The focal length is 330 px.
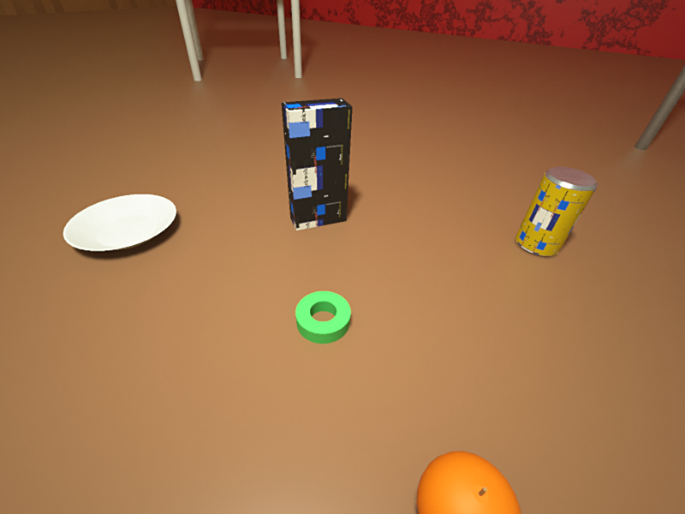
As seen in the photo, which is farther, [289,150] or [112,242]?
[112,242]

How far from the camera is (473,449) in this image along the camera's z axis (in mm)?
304

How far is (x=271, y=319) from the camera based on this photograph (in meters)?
0.407

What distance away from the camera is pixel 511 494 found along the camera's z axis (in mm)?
229

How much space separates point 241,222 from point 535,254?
18.67 inches

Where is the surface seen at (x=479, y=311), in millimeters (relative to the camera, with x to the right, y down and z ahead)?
(177, 70, 430)

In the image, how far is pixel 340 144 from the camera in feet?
1.578

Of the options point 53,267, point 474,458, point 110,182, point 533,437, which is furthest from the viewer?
point 110,182

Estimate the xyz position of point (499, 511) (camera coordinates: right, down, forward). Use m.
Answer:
(0.102, 0.165, 0.216)

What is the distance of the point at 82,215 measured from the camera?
0.524m

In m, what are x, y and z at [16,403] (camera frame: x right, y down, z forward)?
(-0.312, 0.140, 0.320)

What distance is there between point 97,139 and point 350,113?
2.287 feet

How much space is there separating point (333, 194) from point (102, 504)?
17.08 inches

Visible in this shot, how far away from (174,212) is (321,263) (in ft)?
0.841

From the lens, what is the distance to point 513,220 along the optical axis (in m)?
0.595

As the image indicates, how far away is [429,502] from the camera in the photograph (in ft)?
0.756

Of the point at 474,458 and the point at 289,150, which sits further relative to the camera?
the point at 289,150

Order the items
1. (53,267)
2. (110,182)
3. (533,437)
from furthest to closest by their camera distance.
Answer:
1. (110,182)
2. (53,267)
3. (533,437)

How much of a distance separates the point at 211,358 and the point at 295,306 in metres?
0.114

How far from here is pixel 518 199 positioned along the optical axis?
2.148 ft

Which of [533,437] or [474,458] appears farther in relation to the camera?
[533,437]

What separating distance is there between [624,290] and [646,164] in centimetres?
54.3

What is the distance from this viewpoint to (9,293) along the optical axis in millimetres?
425
